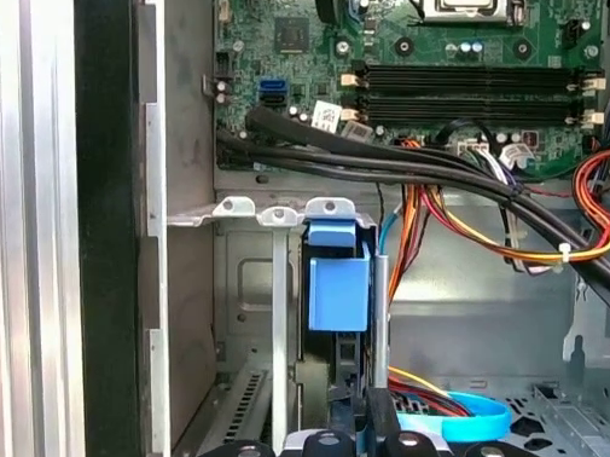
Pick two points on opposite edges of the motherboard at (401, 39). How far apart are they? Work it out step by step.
Real span ≈ 24.3 cm
Opposite edges: (216, 31), (600, 48)
Span in pixels = √((600 − 216)² + (48 − 31)²) = 384 px
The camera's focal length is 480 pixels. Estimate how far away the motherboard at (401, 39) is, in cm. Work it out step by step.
Depth = focal length × real span / span in pixels = 480 × 24.3 / 384 = 30.4 cm
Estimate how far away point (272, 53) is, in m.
0.303
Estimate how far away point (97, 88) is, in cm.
15.0
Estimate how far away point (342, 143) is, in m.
0.237
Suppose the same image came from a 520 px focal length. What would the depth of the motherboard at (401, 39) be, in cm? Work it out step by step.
Depth = focal length × real span / span in pixels = 520 × 24.3 / 384 = 32.9 cm
